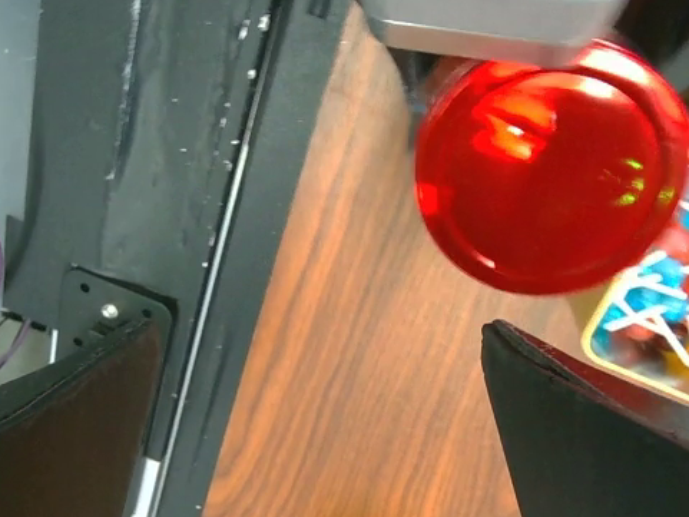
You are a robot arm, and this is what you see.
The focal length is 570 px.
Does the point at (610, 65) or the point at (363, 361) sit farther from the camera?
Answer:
The point at (363, 361) sits farther back.
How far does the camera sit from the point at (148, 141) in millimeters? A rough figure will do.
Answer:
The camera is 287 millimeters from the point at (148, 141).
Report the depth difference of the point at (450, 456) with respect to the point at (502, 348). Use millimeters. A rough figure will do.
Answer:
197 millimeters more distance.
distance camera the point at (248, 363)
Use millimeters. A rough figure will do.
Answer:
Roughly 334 millimeters from the viewpoint.
